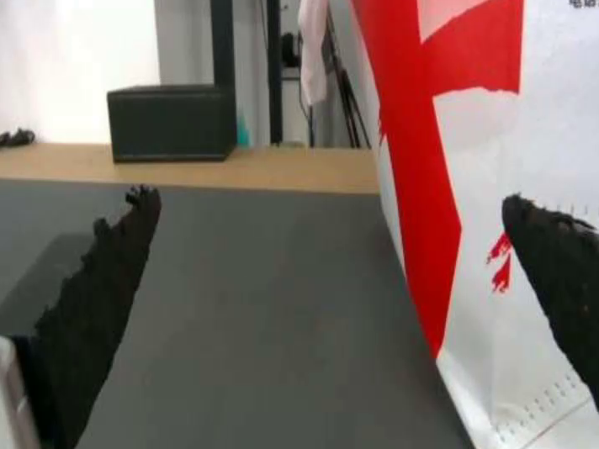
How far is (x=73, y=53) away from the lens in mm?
863

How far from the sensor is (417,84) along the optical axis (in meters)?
0.198

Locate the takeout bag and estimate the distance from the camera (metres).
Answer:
(581,111), 0.175 metres

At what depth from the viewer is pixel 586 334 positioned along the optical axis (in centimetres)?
9.5

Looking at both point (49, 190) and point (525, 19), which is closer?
point (525, 19)

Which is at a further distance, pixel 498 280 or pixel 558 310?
pixel 498 280

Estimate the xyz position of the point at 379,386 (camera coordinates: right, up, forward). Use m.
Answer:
(0.052, -0.080, 0.273)

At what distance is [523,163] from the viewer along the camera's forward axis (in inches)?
7.22

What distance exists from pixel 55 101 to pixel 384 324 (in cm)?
87.5

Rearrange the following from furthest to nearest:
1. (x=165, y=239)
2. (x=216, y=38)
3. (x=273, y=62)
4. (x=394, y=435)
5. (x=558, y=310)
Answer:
(x=273, y=62) > (x=216, y=38) > (x=165, y=239) > (x=394, y=435) > (x=558, y=310)

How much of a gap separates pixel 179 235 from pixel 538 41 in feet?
1.300

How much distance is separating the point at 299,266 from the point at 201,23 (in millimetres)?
750

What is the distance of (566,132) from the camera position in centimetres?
17.7

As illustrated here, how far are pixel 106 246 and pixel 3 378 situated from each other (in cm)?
3.3

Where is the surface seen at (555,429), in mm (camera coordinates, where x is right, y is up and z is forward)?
(125, -75, 205)

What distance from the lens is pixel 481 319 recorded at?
0.208m

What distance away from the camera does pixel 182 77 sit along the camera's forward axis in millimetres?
939

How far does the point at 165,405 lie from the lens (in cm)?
26.6
